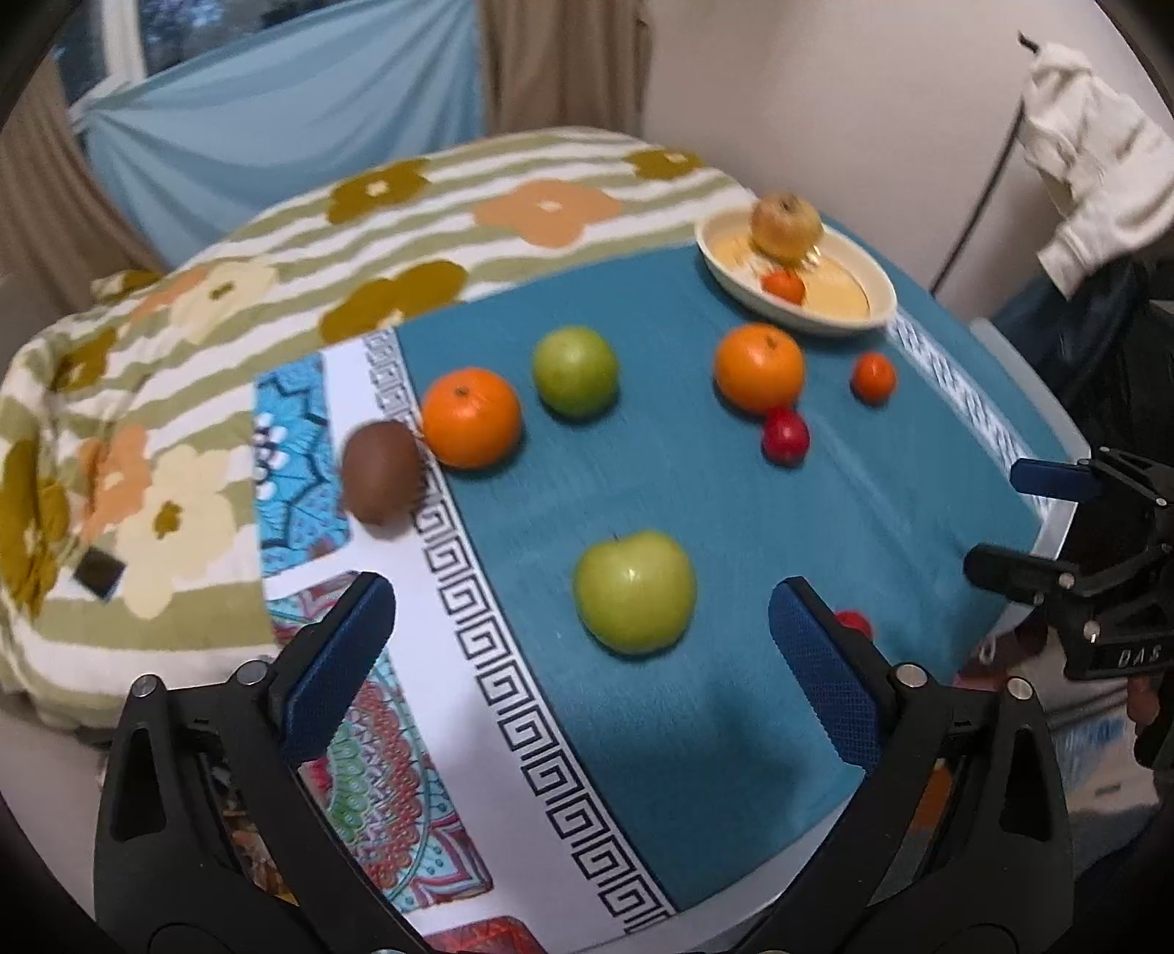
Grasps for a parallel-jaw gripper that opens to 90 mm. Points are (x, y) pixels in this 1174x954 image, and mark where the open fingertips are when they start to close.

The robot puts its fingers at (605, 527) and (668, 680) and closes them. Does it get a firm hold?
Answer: Yes

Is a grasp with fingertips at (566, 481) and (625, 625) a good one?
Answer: No

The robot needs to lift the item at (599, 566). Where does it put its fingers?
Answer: [[554, 570], [707, 631]]

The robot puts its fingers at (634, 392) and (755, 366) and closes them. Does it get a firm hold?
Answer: No

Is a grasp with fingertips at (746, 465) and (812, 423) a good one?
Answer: Yes

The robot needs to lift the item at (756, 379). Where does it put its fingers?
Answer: [[710, 352], [820, 428]]

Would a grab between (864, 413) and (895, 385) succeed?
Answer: Yes

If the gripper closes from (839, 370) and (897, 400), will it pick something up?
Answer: Yes

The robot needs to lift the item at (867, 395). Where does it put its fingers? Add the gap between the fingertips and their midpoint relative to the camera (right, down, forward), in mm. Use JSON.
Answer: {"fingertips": [[839, 366], [897, 410]], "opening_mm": 58, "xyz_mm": [215, -46, 293]}

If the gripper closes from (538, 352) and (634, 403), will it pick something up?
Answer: Yes

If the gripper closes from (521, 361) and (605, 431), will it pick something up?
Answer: Yes

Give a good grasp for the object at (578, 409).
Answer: [[515, 385], [635, 385]]

